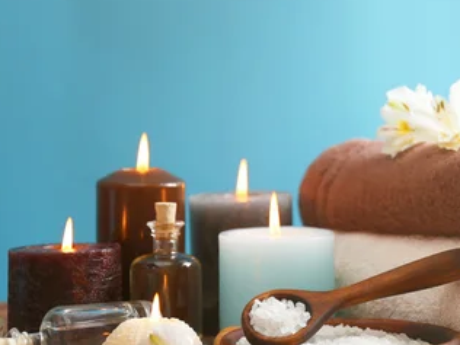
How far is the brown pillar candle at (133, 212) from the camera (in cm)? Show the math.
Endpoints: (145, 133), (124, 298)
Actual size ≈ 16.7 cm
Size in the image = √((145 − 124)² + (298 − 133)²) = 166 px
Focal length ≈ 970 px
Depth = focal length × actual size ÷ size in the image = 970 × 16.7 ÷ 166 = 97.6 cm
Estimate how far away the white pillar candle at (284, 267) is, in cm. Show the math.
Endpoints: (219, 325), (333, 234)
Actual size ≈ 14.0 cm
Size in the image = √((333 − 219)² + (325 − 234)²) = 146 px
Depth = focal length × actual size ÷ size in the image = 970 × 14.0 ÷ 146 = 93.0 cm
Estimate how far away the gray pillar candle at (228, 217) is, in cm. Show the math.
Endpoints: (292, 197), (203, 325)
Actual size ≈ 17.0 cm
Size in the image = √((292 − 203)² + (325 − 197)²) = 156 px
Depth = focal length × actual size ÷ size in the image = 970 × 17.0 ÷ 156 = 105.7 cm
